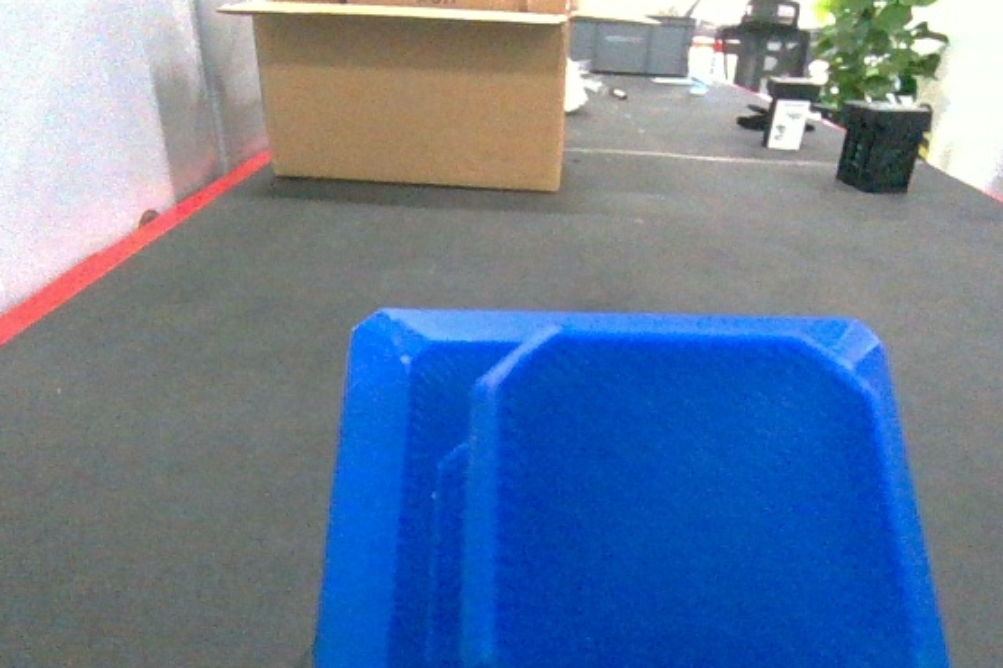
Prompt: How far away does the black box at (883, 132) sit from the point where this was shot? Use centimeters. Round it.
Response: Looks like 122 centimeters.

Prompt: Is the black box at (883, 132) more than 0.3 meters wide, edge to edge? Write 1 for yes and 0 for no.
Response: 0

